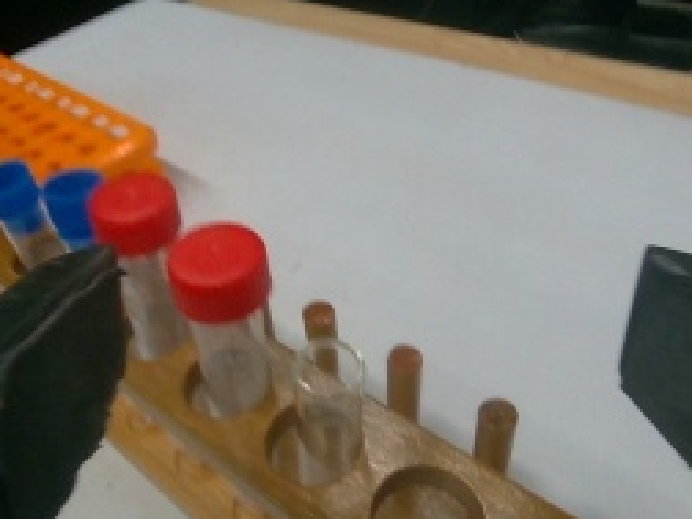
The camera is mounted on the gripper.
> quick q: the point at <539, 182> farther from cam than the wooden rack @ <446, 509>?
yes
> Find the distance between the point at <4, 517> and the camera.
59 mm
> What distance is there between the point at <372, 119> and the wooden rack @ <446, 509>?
319 mm
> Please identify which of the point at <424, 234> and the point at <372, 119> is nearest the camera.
the point at <424, 234>
